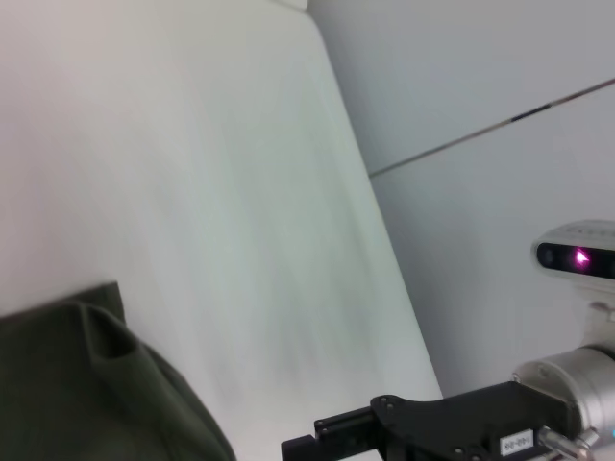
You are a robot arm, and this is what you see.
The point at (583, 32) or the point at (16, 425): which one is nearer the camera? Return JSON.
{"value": "point at (16, 425)"}
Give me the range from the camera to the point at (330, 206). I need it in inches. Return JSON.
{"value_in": 23.1}
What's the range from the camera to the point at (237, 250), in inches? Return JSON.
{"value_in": 17.2}
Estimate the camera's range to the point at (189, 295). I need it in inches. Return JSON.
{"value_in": 14.9}
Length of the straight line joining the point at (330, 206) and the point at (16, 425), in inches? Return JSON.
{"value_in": 15.1}
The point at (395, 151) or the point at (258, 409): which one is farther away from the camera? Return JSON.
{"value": "point at (395, 151)"}
